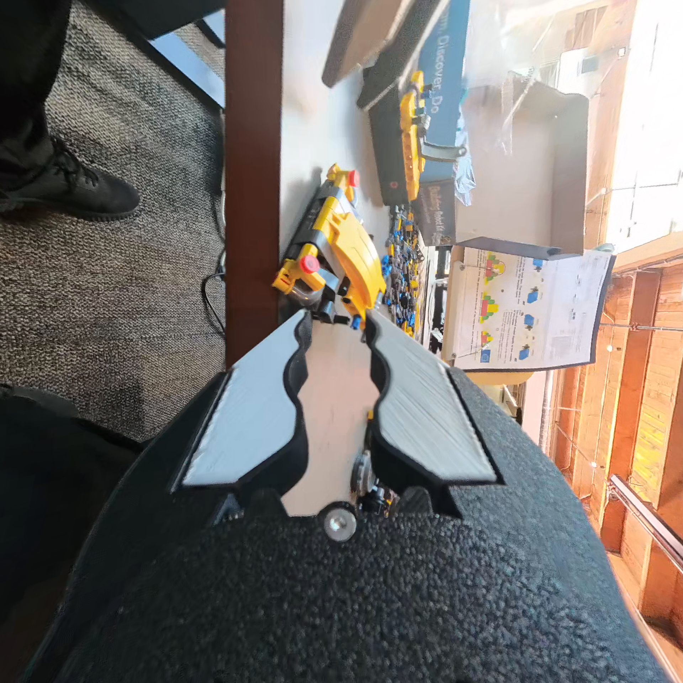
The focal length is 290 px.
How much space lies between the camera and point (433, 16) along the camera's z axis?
5.11 inches

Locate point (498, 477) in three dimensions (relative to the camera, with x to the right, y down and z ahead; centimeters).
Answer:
(3.5, 3.0, 6.4)

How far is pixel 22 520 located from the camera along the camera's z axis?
0.418 feet

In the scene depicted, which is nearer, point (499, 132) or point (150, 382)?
point (499, 132)

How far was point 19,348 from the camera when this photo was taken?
1.758ft

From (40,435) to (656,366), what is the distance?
19.980ft

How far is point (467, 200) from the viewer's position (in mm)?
549

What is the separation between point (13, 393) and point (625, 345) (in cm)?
643.8

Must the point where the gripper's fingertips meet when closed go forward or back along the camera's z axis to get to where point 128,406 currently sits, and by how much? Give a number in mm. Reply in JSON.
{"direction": "forward", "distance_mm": 568}

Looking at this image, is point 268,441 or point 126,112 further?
point 126,112

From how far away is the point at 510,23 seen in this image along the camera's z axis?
1.041ft

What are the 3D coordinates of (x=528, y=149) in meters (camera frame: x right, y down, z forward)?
(0.382, -0.393, 0.586)

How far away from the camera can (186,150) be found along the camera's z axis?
82.1 cm

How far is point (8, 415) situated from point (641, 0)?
9036 mm

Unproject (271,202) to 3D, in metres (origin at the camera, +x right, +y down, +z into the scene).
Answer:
(-0.031, -0.062, 0.128)

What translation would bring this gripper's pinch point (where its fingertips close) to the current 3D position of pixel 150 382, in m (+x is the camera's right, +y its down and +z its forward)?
(-0.513, 0.125, 0.616)

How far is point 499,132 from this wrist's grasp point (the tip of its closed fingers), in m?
0.383

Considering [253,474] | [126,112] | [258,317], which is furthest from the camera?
[126,112]

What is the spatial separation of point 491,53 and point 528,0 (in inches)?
1.85

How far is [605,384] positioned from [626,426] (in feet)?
2.663

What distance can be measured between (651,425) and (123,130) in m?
6.114

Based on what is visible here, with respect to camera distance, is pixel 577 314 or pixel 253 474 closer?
pixel 253 474

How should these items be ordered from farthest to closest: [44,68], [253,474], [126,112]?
[126,112] → [44,68] → [253,474]

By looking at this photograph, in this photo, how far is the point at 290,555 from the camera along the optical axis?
4.8 centimetres

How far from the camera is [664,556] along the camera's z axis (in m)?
3.495

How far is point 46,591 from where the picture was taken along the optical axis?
0.133m

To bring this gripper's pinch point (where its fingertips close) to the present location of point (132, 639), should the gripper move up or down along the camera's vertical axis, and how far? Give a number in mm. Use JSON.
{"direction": "down", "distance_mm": 55}
